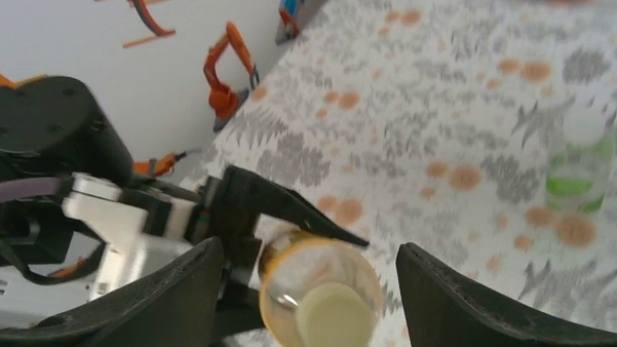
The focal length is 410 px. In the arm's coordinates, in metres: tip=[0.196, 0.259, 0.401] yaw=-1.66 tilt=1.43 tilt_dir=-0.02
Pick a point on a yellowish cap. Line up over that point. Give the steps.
Yellowish cap: at (334, 325)
Where the gripper would land: (359, 290)
Offset right in the image ≈ -0.002 m
Offset up in the image ≈ -0.021 m
Image right, in the arm's axes = (cos(yaw), sin(yaw)) = (cos(-1.66), sin(-1.66)) = (-0.089, -0.996)
Image up, in the arm's axes = (-sin(yaw), cos(yaw)) = (0.996, -0.089)
Move = offset right × image right + offset up × image up = -0.002 × (-0.089, -0.996) + (-0.021) × (0.996, -0.089) = (-0.021, 0.004) m
New position = tip + move = (0.196, 0.259) + (-0.021, 0.004) = (0.175, 0.263) m
Length of the move = √((-0.021)² + 0.004²) = 0.021 m
Lined up before moving (within 0.02 m)? 0.021 ≥ 0.02, so no
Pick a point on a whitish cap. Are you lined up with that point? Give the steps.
Whitish cap: at (584, 123)
Where the gripper would land: (359, 290)
Offset right in the image ≈ 0.162 m
Offset up in the image ≈ 0.185 m
Image right, in the arm's axes = (cos(yaw), sin(yaw)) = (cos(-1.66), sin(-1.66)) = (-0.089, -0.996)
Image up, in the arm's axes = (-sin(yaw), cos(yaw)) = (0.996, -0.089)
Move = offset right × image right + offset up × image up = 0.162 × (-0.089, -0.996) + 0.185 × (0.996, -0.089) = (0.170, -0.178) m
New position = tip + move = (0.196, 0.259) + (0.170, -0.178) = (0.366, 0.081) m
Length of the move = √(0.170² + (-0.178)²) = 0.246 m
Lined up (within 0.02 m)? 0.246 ≥ 0.02, so no
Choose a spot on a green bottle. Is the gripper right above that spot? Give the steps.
Green bottle: at (577, 166)
Where the gripper would land: (359, 290)
Offset right in the image ≈ 0.155 m
Offset up in the image ≈ 0.168 m
Image right, in the arm's axes = (cos(yaw), sin(yaw)) = (cos(-1.66), sin(-1.66)) = (-0.089, -0.996)
Image up, in the arm's axes = (-sin(yaw), cos(yaw)) = (0.996, -0.089)
Move = offset right × image right + offset up × image up = 0.155 × (-0.089, -0.996) + 0.168 × (0.996, -0.089) = (0.154, -0.169) m
New position = tip + move = (0.196, 0.259) + (0.154, -0.169) = (0.350, 0.090) m
Length of the move = √(0.154² + (-0.169)²) = 0.229 m
Lined up (within 0.02 m)? 0.229 ≥ 0.02, so no
